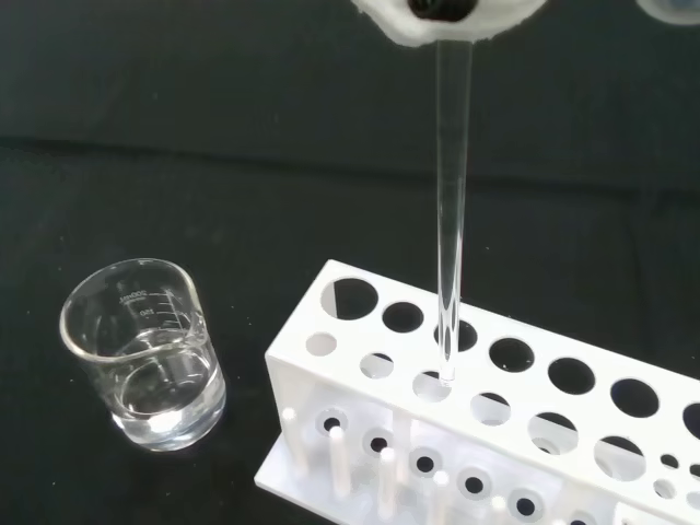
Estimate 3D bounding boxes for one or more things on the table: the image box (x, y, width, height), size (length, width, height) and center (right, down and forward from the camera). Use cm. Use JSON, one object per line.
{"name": "clear glass beaker", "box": [59, 259, 166, 192], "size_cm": [6.7, 6.6, 10.0], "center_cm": [-11.1, 5.6, 38.1]}

